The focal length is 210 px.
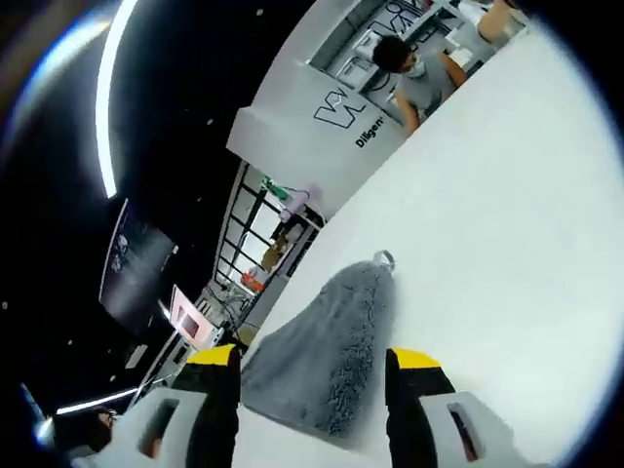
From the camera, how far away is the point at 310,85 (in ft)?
6.072

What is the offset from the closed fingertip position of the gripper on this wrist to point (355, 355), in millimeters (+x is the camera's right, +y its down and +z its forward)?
(20, 22, 8)

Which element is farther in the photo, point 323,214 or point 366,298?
point 323,214

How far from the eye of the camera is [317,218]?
283.9cm

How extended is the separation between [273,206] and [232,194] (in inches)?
37.54

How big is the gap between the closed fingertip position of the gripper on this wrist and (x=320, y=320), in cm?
10.8

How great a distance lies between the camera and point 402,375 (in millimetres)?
72

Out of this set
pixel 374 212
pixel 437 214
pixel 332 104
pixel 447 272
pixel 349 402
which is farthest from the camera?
pixel 332 104

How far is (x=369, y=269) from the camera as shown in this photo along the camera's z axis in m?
0.207

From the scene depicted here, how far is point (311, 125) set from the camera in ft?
7.119

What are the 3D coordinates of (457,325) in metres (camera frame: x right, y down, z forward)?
(0.103, 0.053, 0.113)

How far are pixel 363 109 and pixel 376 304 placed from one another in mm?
2408

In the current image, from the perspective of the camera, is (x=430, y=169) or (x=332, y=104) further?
(x=332, y=104)

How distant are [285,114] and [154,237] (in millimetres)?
2306

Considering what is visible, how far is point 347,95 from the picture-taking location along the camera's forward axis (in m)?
1.805

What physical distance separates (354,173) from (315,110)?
926mm

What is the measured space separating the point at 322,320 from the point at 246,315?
1950 millimetres

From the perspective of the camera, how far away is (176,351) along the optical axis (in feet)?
15.395

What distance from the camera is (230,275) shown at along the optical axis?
19.231 ft

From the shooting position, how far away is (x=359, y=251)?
1.317ft

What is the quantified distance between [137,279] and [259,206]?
3.561m

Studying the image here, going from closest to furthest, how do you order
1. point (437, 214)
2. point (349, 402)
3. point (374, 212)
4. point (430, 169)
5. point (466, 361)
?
point (466, 361) → point (349, 402) → point (437, 214) → point (430, 169) → point (374, 212)

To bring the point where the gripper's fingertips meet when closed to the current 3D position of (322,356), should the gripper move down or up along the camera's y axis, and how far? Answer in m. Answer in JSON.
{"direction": "down", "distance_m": 0.042}

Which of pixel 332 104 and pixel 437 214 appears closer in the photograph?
pixel 437 214

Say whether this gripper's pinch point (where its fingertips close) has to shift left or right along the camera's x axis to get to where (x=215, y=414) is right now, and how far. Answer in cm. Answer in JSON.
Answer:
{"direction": "left", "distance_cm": 4.6}

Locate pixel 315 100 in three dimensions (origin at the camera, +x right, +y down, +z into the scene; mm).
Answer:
(24, -1785, 1965)

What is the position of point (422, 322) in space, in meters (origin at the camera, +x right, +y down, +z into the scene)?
(0.092, 0.060, 0.147)
